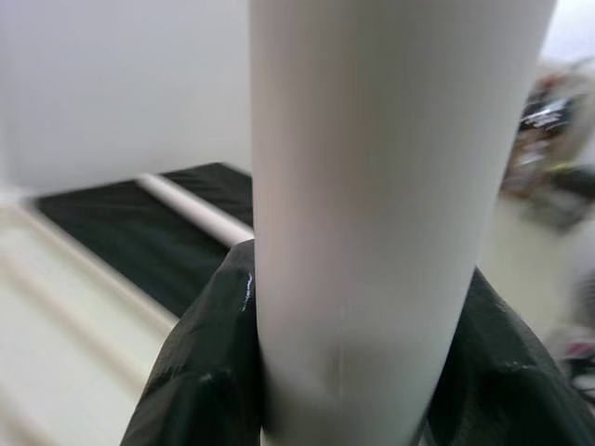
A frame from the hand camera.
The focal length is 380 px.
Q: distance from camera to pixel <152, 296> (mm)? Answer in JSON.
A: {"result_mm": 423}
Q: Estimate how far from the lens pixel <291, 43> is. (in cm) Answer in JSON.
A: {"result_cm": 5.0}
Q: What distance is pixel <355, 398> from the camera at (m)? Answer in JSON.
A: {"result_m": 0.057}
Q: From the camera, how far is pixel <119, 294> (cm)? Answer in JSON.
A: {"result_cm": 40.2}
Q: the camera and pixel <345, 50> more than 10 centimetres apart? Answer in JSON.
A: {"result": false}
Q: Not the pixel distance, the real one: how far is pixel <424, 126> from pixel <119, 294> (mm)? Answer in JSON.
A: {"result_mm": 417}
